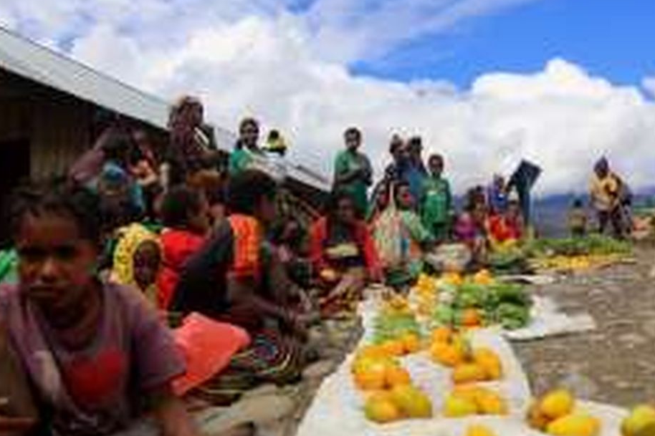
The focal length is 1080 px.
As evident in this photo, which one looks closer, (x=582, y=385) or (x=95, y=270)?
(x=95, y=270)

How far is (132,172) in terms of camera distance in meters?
9.45

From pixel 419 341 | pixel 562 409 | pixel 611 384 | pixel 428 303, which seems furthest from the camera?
pixel 428 303

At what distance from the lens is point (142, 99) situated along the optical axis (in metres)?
17.9

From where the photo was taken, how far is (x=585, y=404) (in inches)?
182

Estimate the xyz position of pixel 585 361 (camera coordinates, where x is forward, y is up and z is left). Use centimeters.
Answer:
(625, -83, -149)

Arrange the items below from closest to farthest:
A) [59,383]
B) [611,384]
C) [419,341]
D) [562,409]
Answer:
[59,383] → [562,409] → [611,384] → [419,341]

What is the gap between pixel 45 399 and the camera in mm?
3437

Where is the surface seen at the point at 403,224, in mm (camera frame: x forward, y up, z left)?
(13251, -79, -935)

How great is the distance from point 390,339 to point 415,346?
0.44m

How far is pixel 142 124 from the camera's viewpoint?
46.7 ft

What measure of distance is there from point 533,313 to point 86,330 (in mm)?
5460

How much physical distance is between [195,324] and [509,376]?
1.74 metres

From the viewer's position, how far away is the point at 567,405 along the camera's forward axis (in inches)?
170

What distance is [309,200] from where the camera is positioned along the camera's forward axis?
21.6m

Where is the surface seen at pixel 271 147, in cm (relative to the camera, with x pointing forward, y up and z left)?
(1264, 82, 66)

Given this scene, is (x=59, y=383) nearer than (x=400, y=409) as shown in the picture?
Yes

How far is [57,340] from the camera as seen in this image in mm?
3494

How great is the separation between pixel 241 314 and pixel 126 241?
92 centimetres

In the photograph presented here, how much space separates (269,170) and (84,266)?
7.64 m

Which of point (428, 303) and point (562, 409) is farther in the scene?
point (428, 303)

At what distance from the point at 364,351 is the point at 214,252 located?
107cm

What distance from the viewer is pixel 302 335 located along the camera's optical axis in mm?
6883
